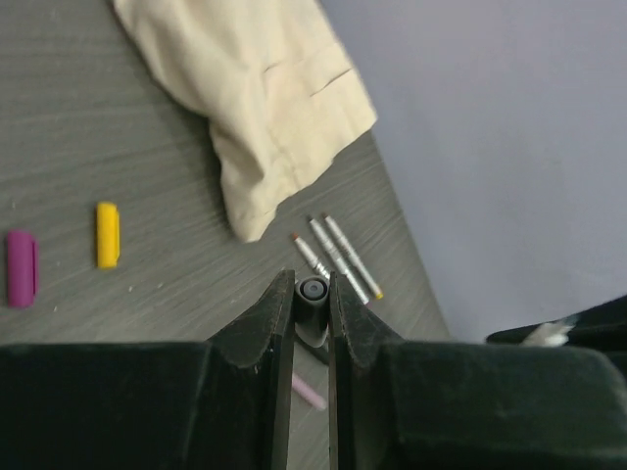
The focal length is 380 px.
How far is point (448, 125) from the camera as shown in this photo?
22.89 inches

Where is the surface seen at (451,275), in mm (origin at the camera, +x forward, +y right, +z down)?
(668, 239, 68)

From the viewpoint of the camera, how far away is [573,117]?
0.496 m

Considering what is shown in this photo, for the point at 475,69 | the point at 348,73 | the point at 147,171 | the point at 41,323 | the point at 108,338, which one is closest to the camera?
the point at 41,323

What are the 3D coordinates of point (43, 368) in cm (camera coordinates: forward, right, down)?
(3.3, -2.4, 1.2)

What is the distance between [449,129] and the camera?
1.910 ft

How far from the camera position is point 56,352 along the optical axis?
3.5 centimetres

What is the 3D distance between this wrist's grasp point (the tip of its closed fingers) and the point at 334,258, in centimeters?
28.4

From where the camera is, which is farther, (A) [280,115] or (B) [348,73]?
(B) [348,73]

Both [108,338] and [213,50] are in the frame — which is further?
[213,50]

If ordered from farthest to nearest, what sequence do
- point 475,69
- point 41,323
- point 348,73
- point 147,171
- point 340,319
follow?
point 475,69, point 348,73, point 147,171, point 41,323, point 340,319

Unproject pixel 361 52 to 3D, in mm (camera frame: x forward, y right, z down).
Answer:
(608, 75, -293)

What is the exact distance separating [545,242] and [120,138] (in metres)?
0.573

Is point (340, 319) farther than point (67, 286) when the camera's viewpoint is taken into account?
No

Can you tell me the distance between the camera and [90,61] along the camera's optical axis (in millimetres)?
275

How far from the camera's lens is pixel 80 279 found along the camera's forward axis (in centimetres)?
23.7

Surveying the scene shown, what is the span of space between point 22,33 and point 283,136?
0.667 ft

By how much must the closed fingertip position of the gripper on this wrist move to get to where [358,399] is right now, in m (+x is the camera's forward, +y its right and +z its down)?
(-0.097, 0.008, 0.005)

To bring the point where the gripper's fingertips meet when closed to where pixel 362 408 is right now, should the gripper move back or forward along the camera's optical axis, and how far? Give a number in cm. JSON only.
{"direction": "back", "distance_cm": 9.5}

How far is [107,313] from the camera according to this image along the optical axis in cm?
24.4

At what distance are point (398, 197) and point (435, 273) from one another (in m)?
0.151

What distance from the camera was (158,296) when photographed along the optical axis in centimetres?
27.3

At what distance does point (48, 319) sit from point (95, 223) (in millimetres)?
66

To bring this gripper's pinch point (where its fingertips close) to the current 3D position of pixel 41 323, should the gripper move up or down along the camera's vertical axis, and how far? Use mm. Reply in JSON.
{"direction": "down", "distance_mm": 33}

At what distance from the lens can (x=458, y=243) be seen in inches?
25.17

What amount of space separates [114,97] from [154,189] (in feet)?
0.240

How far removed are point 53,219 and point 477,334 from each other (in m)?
0.665
